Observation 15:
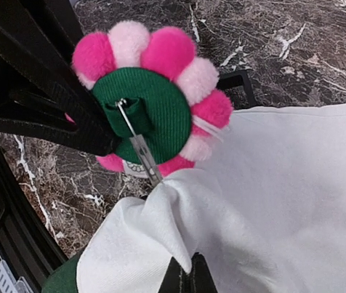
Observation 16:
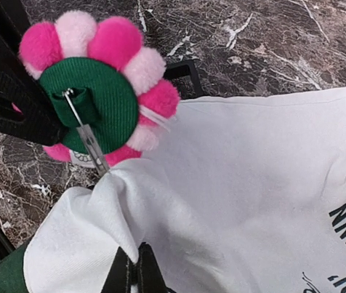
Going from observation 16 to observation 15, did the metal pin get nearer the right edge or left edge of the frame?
right edge
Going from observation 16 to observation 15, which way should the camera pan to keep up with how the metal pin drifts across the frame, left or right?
right
